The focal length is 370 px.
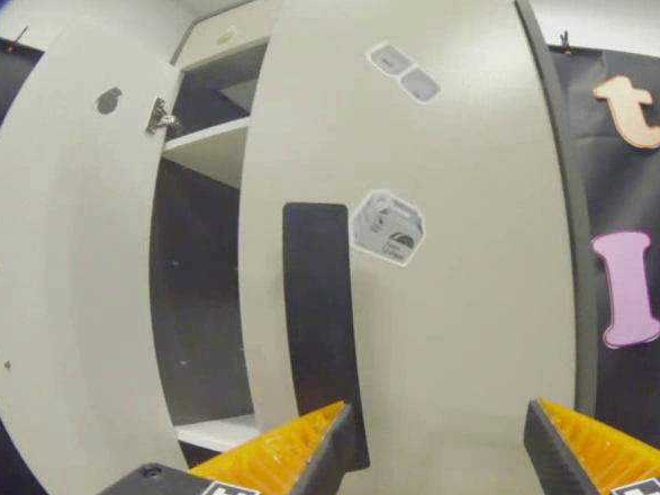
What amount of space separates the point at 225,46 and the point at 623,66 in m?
1.09

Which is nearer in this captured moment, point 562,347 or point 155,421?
point 562,347

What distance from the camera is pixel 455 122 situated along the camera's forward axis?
0.29 meters

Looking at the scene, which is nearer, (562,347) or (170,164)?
(562,347)

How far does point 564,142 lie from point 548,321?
0.19 meters

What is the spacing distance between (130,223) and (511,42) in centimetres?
50.9

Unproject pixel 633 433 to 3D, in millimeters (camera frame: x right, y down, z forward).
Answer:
(714, 535, 536)

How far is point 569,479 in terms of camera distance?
0.07 m

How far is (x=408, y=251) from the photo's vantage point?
276 millimetres

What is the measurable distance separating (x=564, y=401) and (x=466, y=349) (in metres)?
0.11

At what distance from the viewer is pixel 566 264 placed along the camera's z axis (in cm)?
25.4

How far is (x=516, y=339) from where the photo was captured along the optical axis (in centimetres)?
25.4

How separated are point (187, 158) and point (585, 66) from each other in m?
1.09

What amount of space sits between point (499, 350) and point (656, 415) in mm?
790

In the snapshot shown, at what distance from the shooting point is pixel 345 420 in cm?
13.9

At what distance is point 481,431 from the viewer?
24.5 centimetres

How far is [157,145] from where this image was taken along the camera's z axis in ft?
1.53

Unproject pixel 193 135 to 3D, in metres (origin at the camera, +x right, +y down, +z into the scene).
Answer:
(-0.202, -0.177, 0.466)

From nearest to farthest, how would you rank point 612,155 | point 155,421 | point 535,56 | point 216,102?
point 535,56 < point 155,421 < point 216,102 < point 612,155

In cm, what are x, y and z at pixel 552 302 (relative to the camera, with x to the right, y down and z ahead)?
(18.1, 5.1, 25.3)

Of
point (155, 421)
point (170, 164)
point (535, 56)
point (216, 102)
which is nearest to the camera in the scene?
point (535, 56)

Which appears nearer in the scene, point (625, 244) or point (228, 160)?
point (228, 160)

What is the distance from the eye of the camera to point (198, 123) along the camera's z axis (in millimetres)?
545
